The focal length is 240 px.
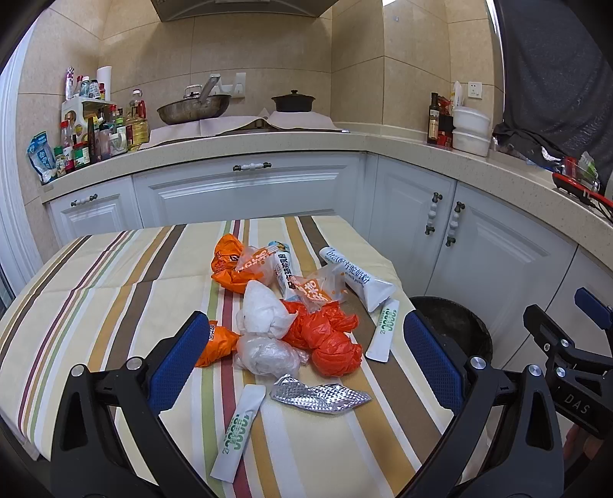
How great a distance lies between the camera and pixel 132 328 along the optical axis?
8.67 inches

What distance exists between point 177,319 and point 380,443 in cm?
25.1

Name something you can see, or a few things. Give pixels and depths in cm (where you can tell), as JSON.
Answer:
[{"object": "white bag", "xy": [262, 310], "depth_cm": 19.3}, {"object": "clear bag", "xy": [266, 350]}, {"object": "white sachet", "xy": [238, 431], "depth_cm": 13.2}, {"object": "red-orange bag", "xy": [327, 339], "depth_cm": 18.8}, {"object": "silver foil wrapper", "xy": [320, 393], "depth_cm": 16.6}]

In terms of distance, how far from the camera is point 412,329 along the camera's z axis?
101 mm

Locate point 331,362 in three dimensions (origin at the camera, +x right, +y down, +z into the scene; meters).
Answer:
(0.019, 0.093, 0.175)

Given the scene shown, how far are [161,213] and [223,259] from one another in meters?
0.522

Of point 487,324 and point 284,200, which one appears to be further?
point 284,200

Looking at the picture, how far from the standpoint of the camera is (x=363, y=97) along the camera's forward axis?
0.895 meters

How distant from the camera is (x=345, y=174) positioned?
817 millimetres

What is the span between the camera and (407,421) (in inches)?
5.77

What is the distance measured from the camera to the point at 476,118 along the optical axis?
65.2 centimetres

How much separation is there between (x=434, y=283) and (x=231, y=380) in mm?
607

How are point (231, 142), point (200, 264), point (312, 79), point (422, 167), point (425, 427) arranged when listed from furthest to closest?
point (312, 79), point (231, 142), point (422, 167), point (200, 264), point (425, 427)

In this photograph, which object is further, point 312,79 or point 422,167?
point 312,79

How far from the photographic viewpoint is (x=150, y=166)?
55.3 cm

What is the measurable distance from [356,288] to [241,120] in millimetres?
666

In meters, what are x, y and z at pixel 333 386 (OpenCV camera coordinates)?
(0.022, 0.118, 0.174)

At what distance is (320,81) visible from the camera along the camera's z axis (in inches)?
43.29
